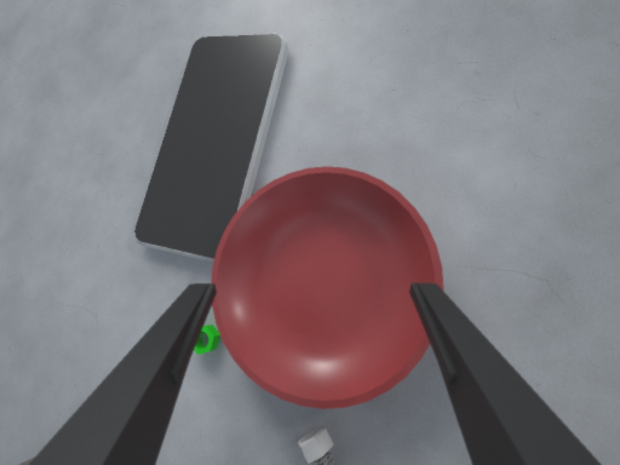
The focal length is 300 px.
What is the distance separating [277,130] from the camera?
0.173 m

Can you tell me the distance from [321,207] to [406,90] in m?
0.077

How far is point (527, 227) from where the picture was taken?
0.420 feet

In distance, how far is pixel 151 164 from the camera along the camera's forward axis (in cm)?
19.4

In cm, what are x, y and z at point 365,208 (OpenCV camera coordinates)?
(2.6, -1.1, 14.0)

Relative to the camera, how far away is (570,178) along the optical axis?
12.7 cm

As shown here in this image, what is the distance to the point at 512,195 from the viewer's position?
13.2cm

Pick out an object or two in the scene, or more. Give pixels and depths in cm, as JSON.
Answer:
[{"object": "phone", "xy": [212, 143], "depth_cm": 17.3}, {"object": "bowl", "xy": [325, 287], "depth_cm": 14.3}, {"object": "nut", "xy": [212, 339], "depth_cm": 15.0}]

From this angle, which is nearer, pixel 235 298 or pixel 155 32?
pixel 235 298

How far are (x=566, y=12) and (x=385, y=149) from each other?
4.14 inches

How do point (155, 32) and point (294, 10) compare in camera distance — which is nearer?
point (294, 10)

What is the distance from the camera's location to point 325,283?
0.143 meters

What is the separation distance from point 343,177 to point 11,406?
0.247m

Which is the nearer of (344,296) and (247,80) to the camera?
(344,296)

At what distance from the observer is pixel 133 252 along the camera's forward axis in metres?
0.183

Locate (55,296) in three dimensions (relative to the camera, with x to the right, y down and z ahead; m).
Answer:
(-0.167, 0.042, 0.194)

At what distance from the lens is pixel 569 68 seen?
136 mm

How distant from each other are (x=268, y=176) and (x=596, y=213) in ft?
0.496
